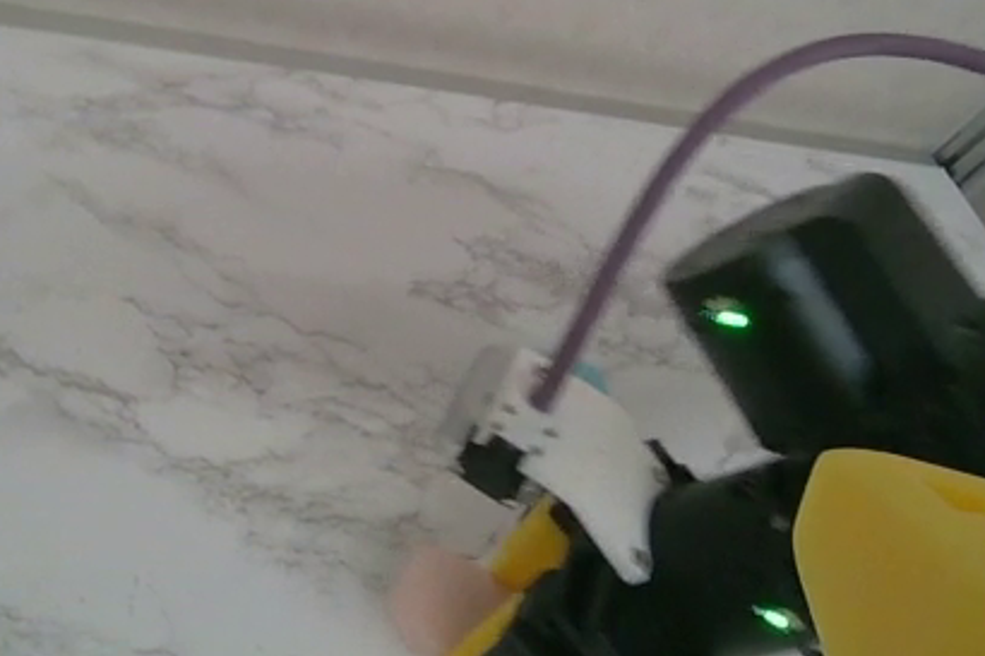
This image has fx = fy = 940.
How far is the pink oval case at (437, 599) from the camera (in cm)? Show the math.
Actual span ~ 4.4 cm
Endpoints: (399, 635), (480, 560)
Apparent span = sqrt((480 - 399)**2 + (635 - 560)**2) = 110 px
Distance from the camera = focal length * actual span / apparent span = 940 * 4.4 / 110 = 37.6 cm
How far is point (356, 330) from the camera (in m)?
0.490
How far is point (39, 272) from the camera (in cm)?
44.7
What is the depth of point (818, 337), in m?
0.248
